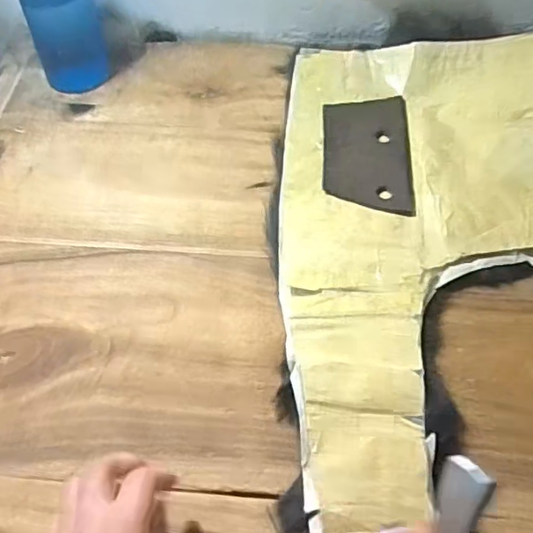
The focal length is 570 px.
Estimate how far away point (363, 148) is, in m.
0.61
